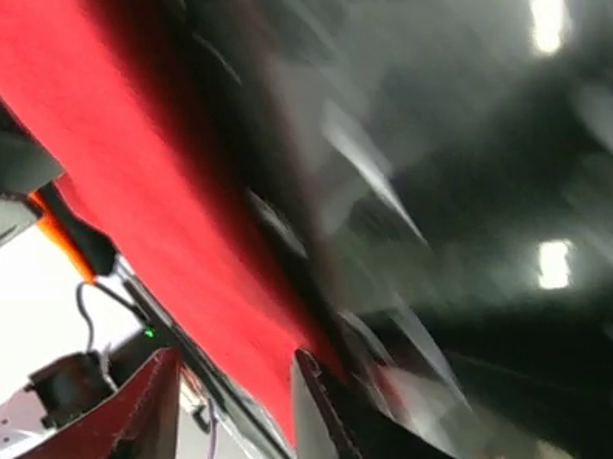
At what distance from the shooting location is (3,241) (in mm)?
273

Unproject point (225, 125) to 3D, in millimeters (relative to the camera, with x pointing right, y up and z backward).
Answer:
(-15, 19, -113)

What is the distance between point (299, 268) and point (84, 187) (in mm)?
122

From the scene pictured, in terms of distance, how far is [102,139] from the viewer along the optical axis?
0.508 feet

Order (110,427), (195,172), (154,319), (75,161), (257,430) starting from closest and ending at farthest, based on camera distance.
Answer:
(110,427), (195,172), (75,161), (257,430), (154,319)

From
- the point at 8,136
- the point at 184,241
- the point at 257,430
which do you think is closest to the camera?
the point at 184,241

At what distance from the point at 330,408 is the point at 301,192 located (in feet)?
0.122

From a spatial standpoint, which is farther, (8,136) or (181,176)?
(8,136)

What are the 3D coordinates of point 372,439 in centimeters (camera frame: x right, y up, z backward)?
(1.0, -3.1, -8.8)

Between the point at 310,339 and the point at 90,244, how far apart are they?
43.6 centimetres

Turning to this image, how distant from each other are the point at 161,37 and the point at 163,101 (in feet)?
0.037

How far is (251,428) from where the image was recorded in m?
0.510

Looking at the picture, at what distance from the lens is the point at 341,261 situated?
0.359 feet

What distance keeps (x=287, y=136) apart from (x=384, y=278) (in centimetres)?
2.8

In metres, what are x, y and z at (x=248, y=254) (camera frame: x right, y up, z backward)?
(-0.013, -0.006, -0.133)

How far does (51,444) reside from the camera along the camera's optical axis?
3.27 inches

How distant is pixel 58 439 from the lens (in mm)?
85

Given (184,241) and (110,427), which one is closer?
(110,427)

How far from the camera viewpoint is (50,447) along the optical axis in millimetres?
82

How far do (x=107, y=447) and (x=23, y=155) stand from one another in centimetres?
26.1

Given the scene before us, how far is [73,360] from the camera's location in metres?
0.580

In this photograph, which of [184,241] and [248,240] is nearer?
[248,240]

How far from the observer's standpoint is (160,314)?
0.619 m
